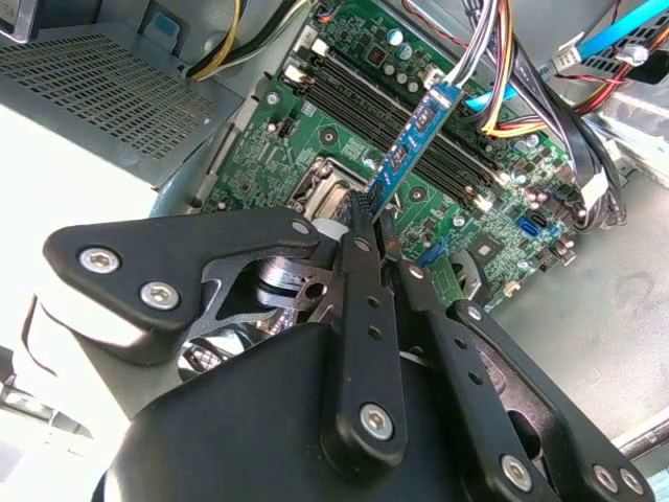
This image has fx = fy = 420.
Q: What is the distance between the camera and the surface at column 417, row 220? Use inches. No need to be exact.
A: 12 inches.
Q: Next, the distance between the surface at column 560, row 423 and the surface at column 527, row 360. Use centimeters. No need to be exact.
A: 2 centimeters.
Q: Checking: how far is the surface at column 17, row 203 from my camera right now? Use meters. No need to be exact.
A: 0.15 meters.
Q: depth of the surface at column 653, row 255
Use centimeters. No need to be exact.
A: 25 centimeters.
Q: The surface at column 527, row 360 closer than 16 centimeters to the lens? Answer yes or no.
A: Yes.
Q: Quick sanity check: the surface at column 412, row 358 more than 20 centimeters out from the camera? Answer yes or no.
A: No.
